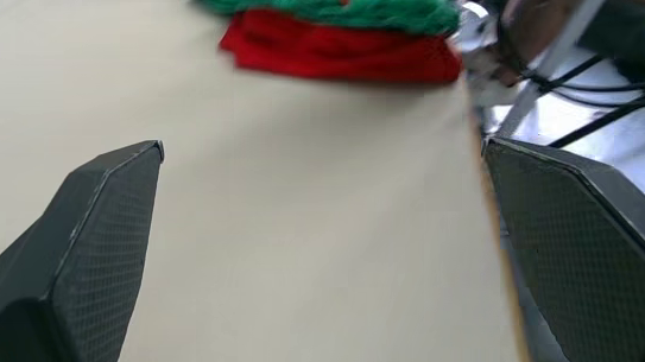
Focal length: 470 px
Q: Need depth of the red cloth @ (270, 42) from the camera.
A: 0.36m
